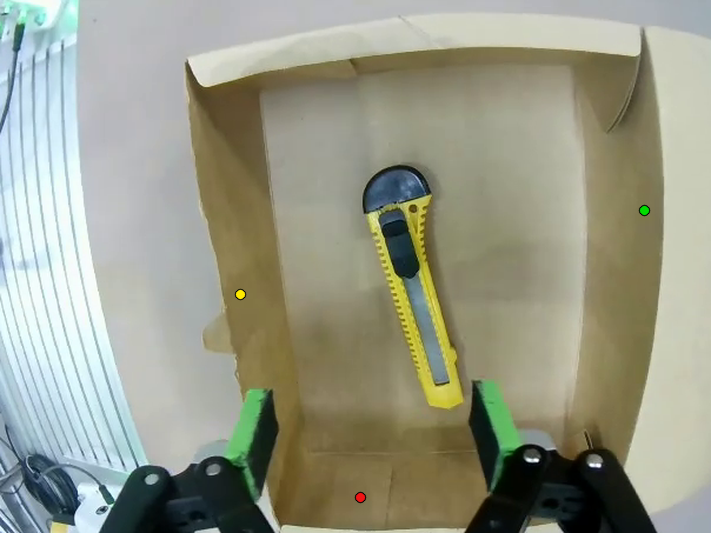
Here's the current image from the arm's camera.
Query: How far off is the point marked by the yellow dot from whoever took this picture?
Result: 19 cm
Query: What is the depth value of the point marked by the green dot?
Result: 15 cm
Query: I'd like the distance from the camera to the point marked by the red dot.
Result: 22 cm
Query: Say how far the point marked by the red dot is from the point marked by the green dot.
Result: 21 cm
